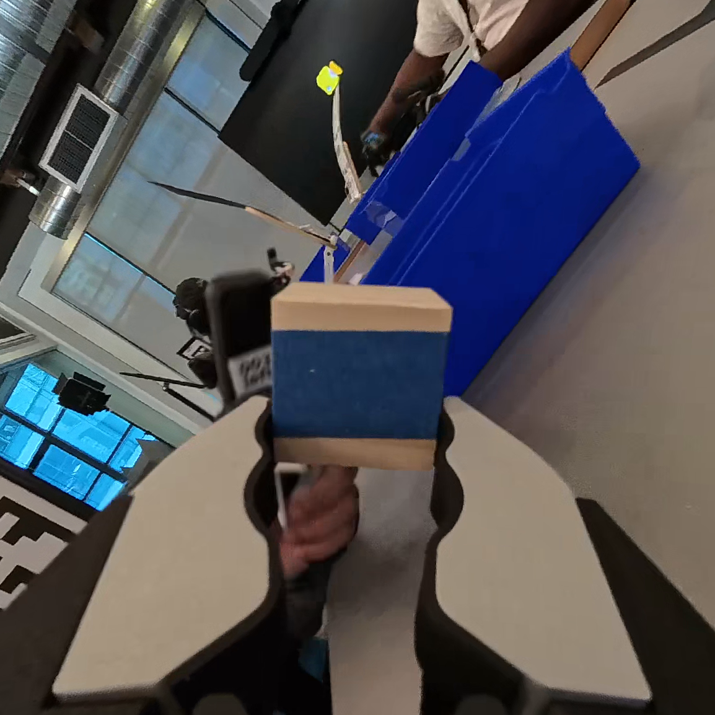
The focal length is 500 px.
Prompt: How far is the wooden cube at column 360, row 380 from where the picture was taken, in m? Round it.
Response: 0.1m

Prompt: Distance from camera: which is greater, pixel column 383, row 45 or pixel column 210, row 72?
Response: pixel column 210, row 72

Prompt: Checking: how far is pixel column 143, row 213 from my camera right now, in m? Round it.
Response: 5.0m

